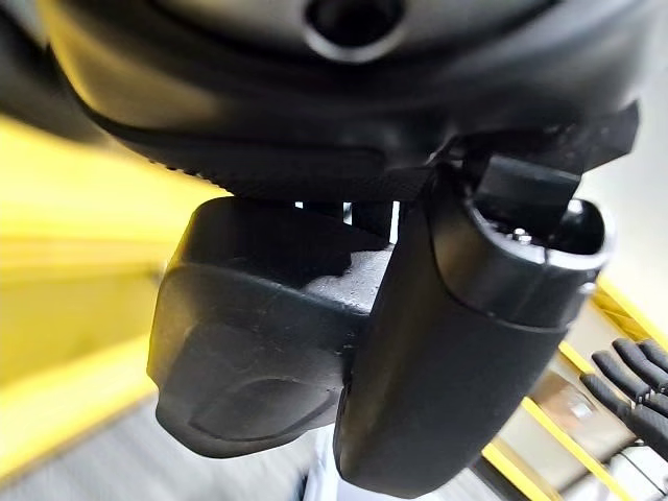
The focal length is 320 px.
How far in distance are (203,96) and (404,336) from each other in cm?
5.6

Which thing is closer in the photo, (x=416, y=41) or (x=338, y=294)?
(x=416, y=41)

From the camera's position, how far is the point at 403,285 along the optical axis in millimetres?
66

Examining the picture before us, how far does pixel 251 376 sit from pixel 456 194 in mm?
81

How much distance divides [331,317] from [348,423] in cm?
2.9

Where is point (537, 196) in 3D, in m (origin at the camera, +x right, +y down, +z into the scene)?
(0.031, -0.012, 0.054)

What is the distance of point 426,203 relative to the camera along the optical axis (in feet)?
0.197

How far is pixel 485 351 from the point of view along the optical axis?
2.40 inches

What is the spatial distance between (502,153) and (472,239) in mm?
15

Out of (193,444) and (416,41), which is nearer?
(416,41)

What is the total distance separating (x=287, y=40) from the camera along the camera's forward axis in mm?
42

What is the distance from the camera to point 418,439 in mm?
77

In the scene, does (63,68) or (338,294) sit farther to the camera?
(338,294)

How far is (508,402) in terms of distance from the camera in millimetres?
67

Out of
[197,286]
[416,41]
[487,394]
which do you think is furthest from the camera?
[197,286]

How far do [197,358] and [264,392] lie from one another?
24 millimetres

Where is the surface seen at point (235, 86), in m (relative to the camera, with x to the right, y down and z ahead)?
(-0.017, -0.027, 0.047)

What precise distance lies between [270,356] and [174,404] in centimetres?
4.8

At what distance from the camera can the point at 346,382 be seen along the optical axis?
0.094 metres

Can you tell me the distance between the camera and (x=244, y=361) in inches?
3.74

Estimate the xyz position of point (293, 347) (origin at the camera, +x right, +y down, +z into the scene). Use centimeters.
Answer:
(-1.6, 2.3, 9.0)

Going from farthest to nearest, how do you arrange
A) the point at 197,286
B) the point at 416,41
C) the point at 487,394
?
the point at 197,286 > the point at 487,394 > the point at 416,41

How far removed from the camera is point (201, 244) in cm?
9.0
